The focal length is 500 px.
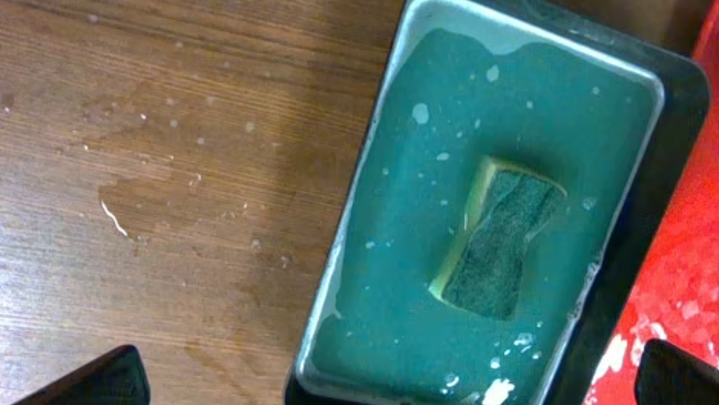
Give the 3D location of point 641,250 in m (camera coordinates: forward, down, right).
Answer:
(0.302, 0.031, 0.179)

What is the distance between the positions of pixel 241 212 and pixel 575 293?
0.739 ft

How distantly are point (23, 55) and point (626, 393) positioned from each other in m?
0.445

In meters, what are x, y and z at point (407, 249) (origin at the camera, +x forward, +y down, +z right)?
(0.312, 0.029, 0.030)

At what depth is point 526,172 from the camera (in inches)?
11.72

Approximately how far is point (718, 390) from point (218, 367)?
30.3 centimetres

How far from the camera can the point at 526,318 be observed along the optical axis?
1.079 ft

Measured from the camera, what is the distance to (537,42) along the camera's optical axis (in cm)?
28.7

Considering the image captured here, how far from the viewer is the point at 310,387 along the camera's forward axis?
327mm

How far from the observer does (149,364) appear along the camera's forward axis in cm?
32.3

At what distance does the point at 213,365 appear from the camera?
0.326 meters

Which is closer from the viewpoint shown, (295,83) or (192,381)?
(295,83)

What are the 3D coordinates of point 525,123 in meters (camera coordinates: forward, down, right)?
(0.298, -0.048, 0.102)

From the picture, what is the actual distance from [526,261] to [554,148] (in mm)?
76

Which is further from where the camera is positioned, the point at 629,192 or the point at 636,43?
the point at 629,192

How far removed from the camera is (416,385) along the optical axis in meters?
0.335

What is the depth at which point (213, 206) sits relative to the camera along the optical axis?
303 millimetres

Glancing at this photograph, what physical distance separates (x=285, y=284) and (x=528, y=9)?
21.9cm

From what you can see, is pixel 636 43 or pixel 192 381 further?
pixel 192 381

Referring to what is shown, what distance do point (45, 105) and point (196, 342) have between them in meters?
0.162

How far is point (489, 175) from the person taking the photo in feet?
0.977
